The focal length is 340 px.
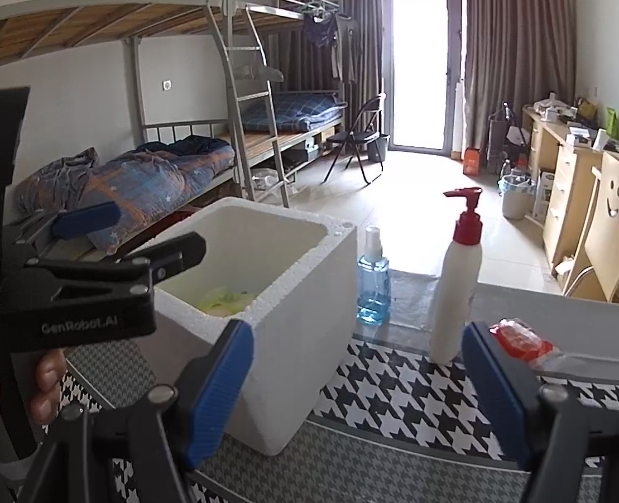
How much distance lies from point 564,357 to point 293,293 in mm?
341

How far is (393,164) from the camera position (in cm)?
330.6

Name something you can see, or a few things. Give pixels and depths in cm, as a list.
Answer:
- red soft packet (521,341): 32.4 cm
- box (295,318): 24.8 cm
- blue spray bottle (373,282): 39.2 cm

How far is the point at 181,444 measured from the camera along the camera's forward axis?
70 mm

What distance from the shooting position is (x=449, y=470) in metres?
0.240

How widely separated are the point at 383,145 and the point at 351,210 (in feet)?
3.772

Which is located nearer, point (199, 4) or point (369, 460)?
point (369, 460)

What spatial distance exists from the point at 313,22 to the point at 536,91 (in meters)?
2.292

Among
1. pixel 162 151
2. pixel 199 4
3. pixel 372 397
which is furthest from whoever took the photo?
pixel 162 151

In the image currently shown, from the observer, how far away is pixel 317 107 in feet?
10.539

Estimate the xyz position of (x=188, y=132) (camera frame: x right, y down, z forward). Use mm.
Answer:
(-1002, -940, 2546)

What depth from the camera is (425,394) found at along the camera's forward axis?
31.8cm

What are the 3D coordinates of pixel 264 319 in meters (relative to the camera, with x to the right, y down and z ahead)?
(-0.029, 0.043, 0.213)

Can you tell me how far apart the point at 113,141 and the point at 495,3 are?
3677 millimetres

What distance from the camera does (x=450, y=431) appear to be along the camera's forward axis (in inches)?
10.84

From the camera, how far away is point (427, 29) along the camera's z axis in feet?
9.650

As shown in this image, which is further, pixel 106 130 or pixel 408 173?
pixel 408 173

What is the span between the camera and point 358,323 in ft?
1.390
